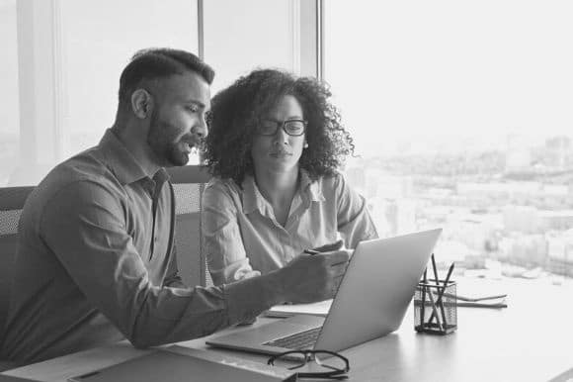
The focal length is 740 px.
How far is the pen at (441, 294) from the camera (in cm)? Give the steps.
Opposite edges: (451, 263), (453, 330)
True span parallel to the image plane ~ 15.3 cm
Span in the image = sqrt((453 - 451)**2 + (330 - 263)**2) = 67 px
Distance from the camera = focal length * true span / span in the image = 740 * 15.3 / 67 = 169.0 cm
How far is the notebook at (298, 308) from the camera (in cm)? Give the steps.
Opposite edges: (262, 315), (330, 307)
True span parallel to the image plane ~ 16.9 cm
Span in the image = sqrt((330 - 262)**2 + (315 - 307)**2) = 68 px
Distance from the camera = focal length * true span / span in the image = 740 * 16.9 / 68 = 183.9 cm
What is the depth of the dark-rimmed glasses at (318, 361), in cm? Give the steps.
Opposite edges: (267, 363), (350, 365)
True span parallel to the image plane ~ 15.3 cm
Span in the image = sqrt((350 - 267)**2 + (365 - 363)**2) = 83 px
Distance from the camera = focal length * true span / span in the image = 740 * 15.3 / 83 = 136.4 cm
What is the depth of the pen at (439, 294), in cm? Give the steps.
Opposite edges: (432, 253), (444, 334)
True span parallel to the image plane ~ 18.7 cm
Span in the image = sqrt((444 - 432)**2 + (334 - 253)**2) = 82 px
Distance from the camera = focal length * true span / span in the image = 740 * 18.7 / 82 = 168.8 cm
